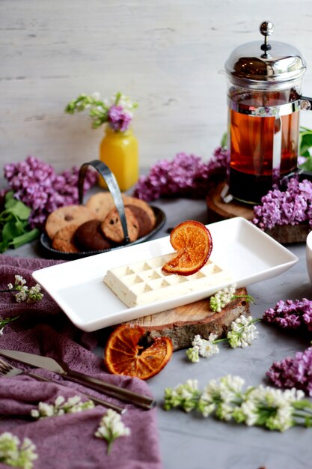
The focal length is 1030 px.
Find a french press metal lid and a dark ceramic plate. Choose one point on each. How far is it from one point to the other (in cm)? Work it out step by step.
French press metal lid: at (265, 63), depth ≈ 121.0 cm
Dark ceramic plate: at (81, 255), depth ≈ 125.7 cm
Offset in the image plane ≈ 31.6 cm
Depth offset = 125.7 − 121.0 = 4.7 cm
Total distance = √(offset in the image plane² + depth offset²) = √(31.6² + 4.7²) = 31.9 cm
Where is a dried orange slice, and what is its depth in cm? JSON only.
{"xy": [135, 353], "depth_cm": 106.2}
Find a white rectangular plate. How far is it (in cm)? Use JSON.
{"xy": [109, 309], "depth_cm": 110.5}
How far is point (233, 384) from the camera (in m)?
0.998
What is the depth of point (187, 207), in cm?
141.8
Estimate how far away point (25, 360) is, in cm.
106.1
